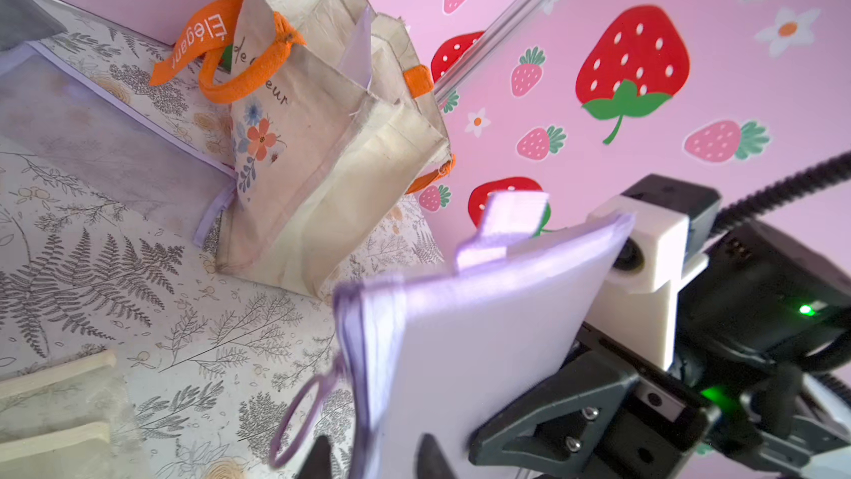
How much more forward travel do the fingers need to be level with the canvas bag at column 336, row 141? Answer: 24.7 cm
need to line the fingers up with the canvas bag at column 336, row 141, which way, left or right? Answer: left
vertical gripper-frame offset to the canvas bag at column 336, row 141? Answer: up 3.6 cm
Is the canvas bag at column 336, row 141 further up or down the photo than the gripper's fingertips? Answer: up
